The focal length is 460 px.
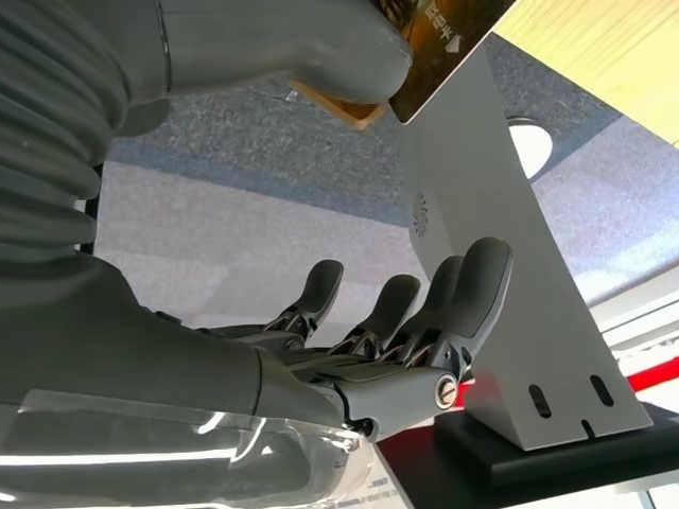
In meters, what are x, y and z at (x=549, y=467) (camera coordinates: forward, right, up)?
(0.439, 0.212, -0.215)

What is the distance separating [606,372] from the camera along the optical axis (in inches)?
19.09

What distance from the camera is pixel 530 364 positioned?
0.484 m

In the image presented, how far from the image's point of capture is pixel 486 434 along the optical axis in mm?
498

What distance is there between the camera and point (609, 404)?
1.522 ft

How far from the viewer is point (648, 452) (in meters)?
0.446

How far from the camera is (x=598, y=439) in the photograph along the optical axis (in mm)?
444

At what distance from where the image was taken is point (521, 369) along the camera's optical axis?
48.0cm

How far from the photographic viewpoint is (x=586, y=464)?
0.442 m

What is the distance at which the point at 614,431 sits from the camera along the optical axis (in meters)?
0.448
